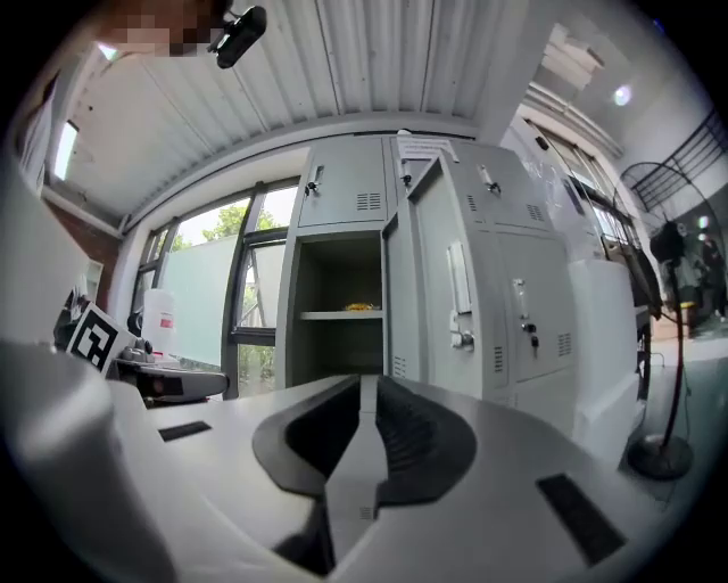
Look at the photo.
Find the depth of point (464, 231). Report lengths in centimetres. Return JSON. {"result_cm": 17.5}
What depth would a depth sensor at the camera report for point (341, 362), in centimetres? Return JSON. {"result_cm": 75.6}
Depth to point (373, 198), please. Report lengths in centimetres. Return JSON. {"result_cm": 46.1}
